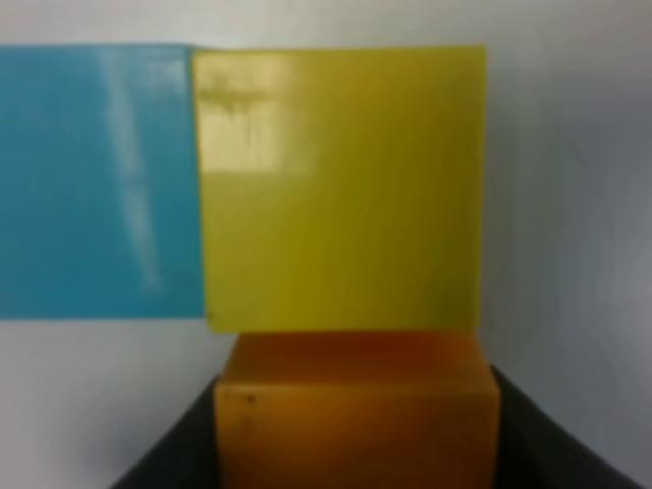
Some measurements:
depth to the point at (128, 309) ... 92 mm
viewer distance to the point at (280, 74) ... 81 mm
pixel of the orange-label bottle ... no orange-label bottle visible
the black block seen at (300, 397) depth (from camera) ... black block not found
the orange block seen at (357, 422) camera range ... 94 mm
